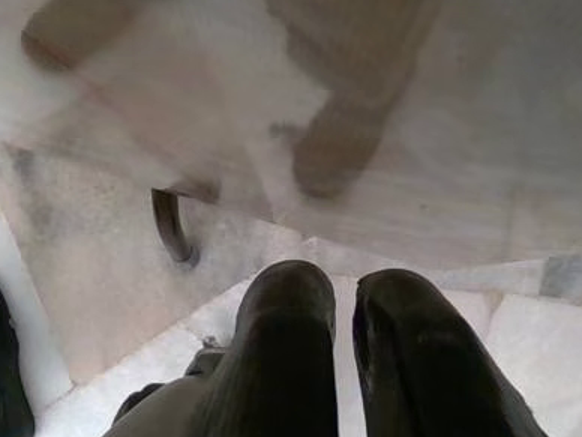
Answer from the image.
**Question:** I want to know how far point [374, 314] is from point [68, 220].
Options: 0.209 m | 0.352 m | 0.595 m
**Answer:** 0.595 m

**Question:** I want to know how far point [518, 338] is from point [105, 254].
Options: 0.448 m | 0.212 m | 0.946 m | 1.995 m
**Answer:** 0.448 m

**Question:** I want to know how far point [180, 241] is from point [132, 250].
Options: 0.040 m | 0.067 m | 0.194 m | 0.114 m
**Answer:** 0.067 m

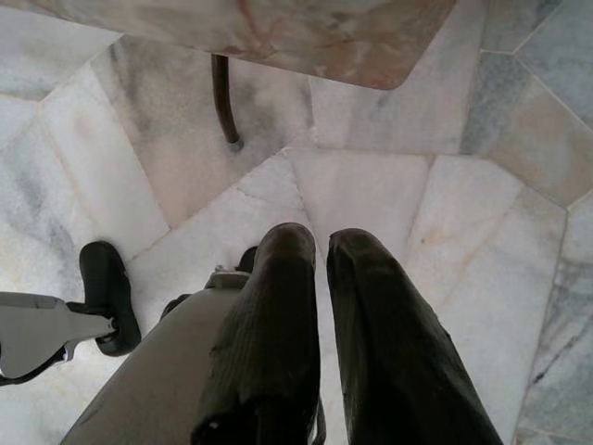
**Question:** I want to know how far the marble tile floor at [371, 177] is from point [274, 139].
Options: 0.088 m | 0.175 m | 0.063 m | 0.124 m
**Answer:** 0.175 m

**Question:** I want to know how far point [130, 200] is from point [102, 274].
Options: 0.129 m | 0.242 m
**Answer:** 0.129 m

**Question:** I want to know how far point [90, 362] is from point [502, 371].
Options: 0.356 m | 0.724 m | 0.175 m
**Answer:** 0.724 m

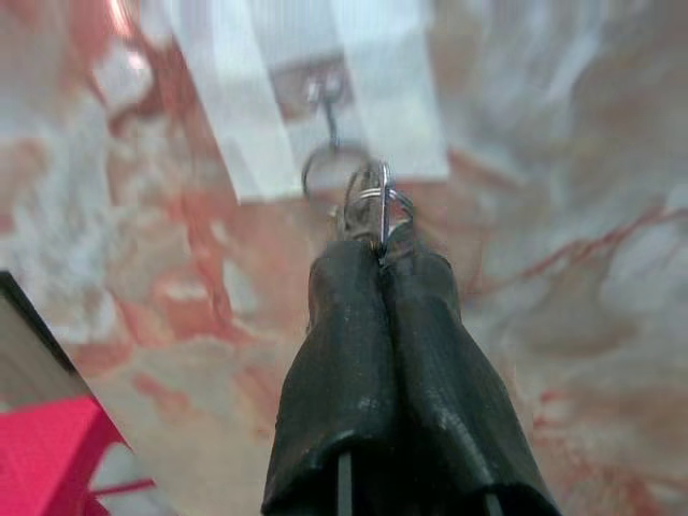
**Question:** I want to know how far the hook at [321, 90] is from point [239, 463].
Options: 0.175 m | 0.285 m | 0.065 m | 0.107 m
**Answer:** 0.285 m

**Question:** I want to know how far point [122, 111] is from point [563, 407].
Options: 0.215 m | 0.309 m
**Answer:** 0.309 m

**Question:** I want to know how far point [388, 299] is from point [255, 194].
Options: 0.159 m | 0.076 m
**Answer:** 0.159 m

